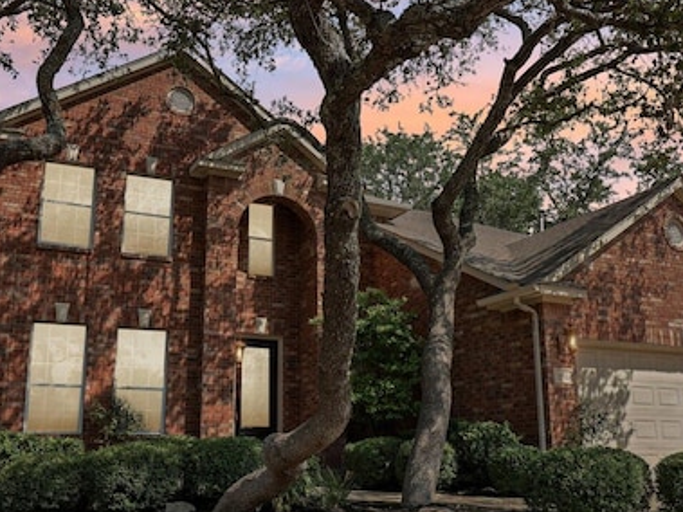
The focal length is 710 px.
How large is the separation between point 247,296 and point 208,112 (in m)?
4.25

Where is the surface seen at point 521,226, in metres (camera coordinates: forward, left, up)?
(35.00, -8.79, 1.42)

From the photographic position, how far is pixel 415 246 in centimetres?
1527

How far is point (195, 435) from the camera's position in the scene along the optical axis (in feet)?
46.3

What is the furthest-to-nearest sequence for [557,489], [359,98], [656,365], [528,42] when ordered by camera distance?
[656,365]
[528,42]
[557,489]
[359,98]

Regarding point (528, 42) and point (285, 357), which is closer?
point (528, 42)

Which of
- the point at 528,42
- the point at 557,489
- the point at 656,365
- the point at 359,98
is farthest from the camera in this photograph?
the point at 656,365

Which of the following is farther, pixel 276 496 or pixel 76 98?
pixel 76 98

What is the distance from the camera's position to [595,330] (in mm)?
13550

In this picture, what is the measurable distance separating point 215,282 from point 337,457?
14.9 feet

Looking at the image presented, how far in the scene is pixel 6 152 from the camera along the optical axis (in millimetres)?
7068

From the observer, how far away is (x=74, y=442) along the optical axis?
1202 centimetres

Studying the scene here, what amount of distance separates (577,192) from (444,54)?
22.3 metres

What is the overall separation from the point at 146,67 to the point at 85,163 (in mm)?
2567

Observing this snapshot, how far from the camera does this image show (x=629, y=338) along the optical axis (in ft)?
45.4

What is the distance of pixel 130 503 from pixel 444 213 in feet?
20.9

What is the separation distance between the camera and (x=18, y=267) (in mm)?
13559

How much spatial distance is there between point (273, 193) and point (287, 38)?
398cm

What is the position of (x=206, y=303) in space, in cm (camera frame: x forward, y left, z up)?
(1461, 278, -99)

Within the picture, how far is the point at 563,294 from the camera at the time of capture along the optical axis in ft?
42.4

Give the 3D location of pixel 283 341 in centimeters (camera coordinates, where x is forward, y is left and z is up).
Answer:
(1558, 127, -189)

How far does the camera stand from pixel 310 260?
15.7 meters

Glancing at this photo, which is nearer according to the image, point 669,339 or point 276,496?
point 276,496
